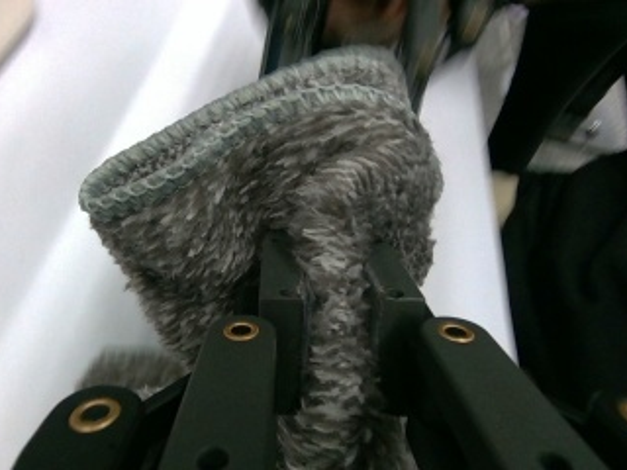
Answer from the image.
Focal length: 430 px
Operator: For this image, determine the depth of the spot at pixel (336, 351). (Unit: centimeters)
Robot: 8
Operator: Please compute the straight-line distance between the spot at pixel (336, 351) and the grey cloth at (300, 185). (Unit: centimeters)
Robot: 4
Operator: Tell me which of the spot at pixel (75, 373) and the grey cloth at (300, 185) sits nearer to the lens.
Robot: grey cloth at (300, 185)
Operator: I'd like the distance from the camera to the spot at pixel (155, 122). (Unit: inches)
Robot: 10
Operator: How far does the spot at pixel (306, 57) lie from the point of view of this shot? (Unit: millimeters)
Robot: 172
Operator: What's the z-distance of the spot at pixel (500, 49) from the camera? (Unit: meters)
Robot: 1.45
